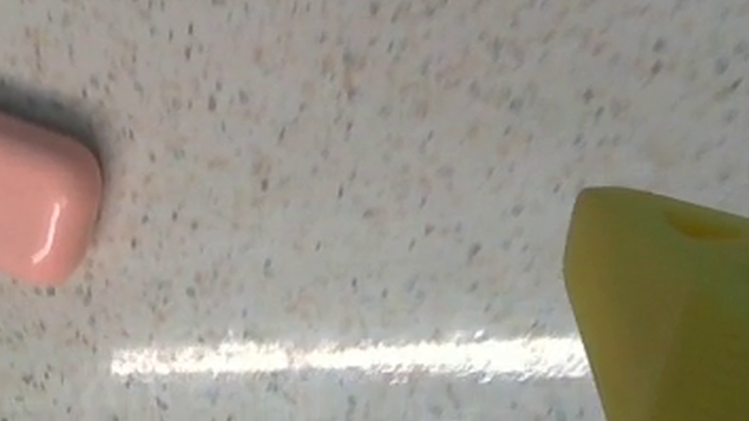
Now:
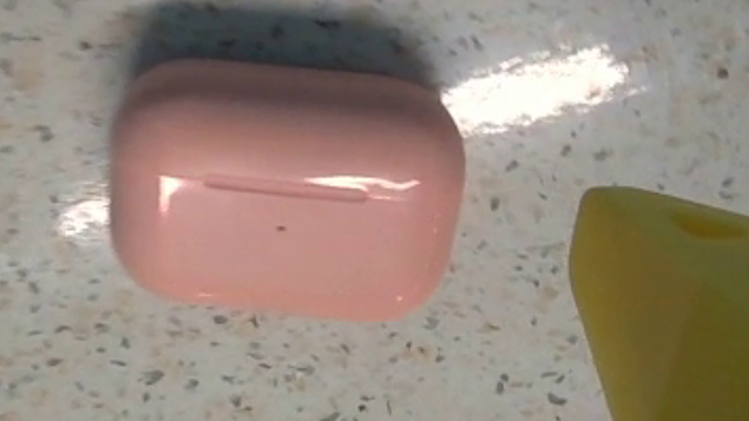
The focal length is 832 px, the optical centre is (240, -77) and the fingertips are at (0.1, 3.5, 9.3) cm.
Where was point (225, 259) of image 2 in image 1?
out of view
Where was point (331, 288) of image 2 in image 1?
[1, 247]
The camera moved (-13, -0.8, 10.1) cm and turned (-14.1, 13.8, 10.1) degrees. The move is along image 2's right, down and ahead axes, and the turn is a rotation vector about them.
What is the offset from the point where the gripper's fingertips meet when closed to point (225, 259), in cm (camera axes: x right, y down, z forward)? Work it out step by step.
Match in image 1: out of view, so can't triangulate
Depth by eye ≈ 13.7 cm
Right of the camera = (x − centre x) × depth / focal length = (225 − 240) × 13.7 / 832 = -0.2 cm
Down from the camera = (y − centre y) × depth / focal length = (259 − (-77)) × 13.7 / 832 = 5.5 cm
Offset = (right, down, depth) − fingertips = (-0.2, 5.5, 13.7) − (0.1, 3.5, 9.3) = (-0.3, 2.0, 4.4) cm
Between the fingers? no
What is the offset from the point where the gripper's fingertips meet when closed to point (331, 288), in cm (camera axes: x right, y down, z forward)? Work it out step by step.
Match in image 1: (1, 247)
Lens distortion: small
Without the rotation = (1, 247) rotated by (14.1, -13.8, -10.1) degrees = (-163, 101)
Shift in x = -163 − 331 = -494 px
Pixels from centre = -163 − 240 = -403 px
Depth = (focal length × move right − pixels from centre × move ahead) / shift = (832 × (-13) − (-403) × 10.1) / (-494) = (-10816 − (-4070.3)) / (-494) = -6745.7 / (-494) = 13.7 cm
Right of the camera = (x − centre x) × depth / focal length = (331 − 240) × 13.7 / 832 = 1.5 cm
Down from the camera = (y − centre y) × depth / focal length = (288 − (-77)) × 13.7 / 832 = 6.0 cm
Offset = (right, down, depth) − fingertips = (1.5, 6.0, 13.7) − (0.1, 3.5, 9.3) = (1.4, 2.5, 4.4) cm
Between the fingers? no
